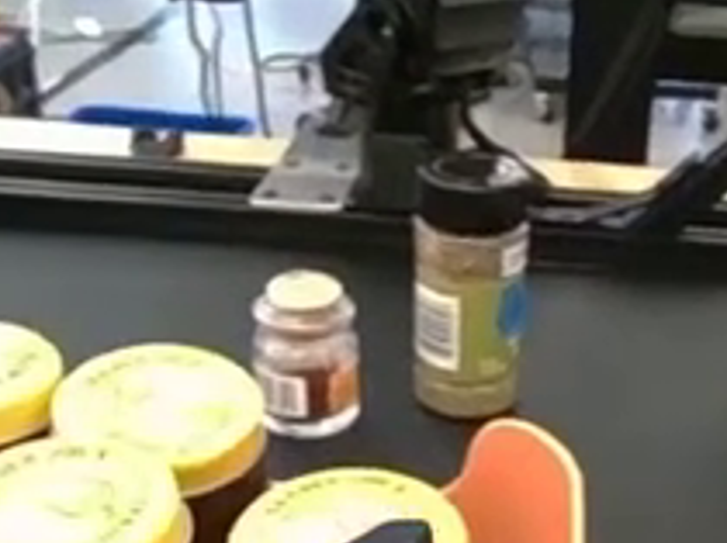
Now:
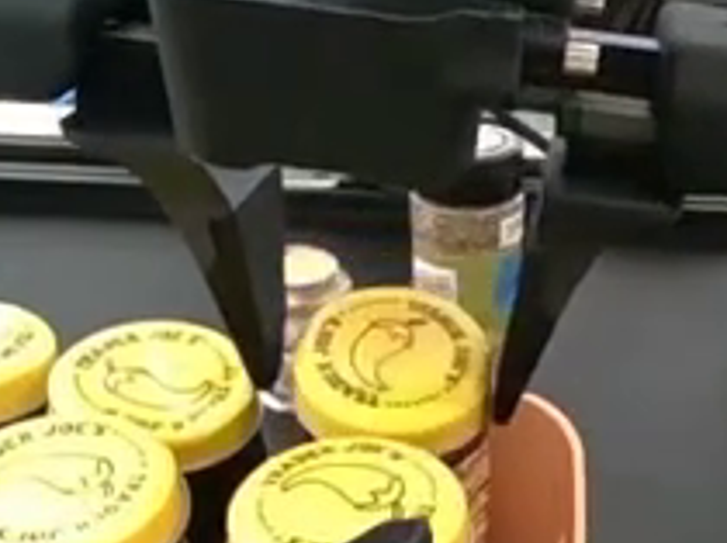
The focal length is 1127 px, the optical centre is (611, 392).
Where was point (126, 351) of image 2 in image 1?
[132, 373]
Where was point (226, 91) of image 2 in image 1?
moved
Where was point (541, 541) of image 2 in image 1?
out of view
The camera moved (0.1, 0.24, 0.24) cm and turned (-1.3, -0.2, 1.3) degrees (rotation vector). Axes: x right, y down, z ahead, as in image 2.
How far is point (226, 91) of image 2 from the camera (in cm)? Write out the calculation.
Same point in image 1: it moved, so can't triangulate
Estimated depth ≈ 16.7 cm
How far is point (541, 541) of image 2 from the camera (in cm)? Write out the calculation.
Same point in image 1: out of view, so can't triangulate
Estimated depth ≈ 32.3 cm
